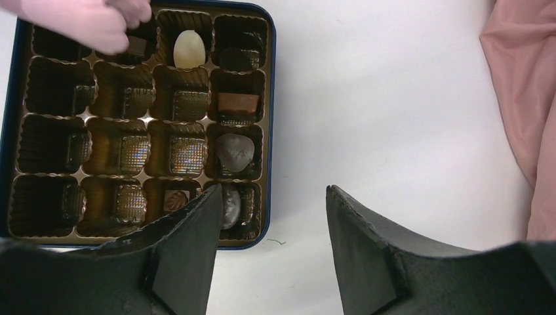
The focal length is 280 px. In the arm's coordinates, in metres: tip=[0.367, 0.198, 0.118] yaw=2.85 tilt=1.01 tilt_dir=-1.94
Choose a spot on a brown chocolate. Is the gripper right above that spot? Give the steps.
Brown chocolate: at (234, 103)
Going straight down, the gripper lands at: (265, 190)
Error right in the image ≈ -0.024 m
Error up in the image ≈ 0.072 m
Image right, in the arm's axes = (cos(yaw), sin(yaw)) = (cos(2.85), sin(2.85)) = (-0.958, 0.287)
Image up, in the arm's axes = (-sin(yaw), cos(yaw)) = (-0.287, -0.958)
Move = error right · image right + error up · image up = -0.024 · (-0.958, 0.287) + 0.072 · (-0.287, -0.958) = (0.002, -0.076) m
New position = tip + move = (0.367, 0.198) + (0.002, -0.076) = (0.369, 0.122) m
Length of the move = √(0.002² + (-0.076)²) = 0.076 m
Lined up (within 0.02 m)? 0.076 ≥ 0.02, so no
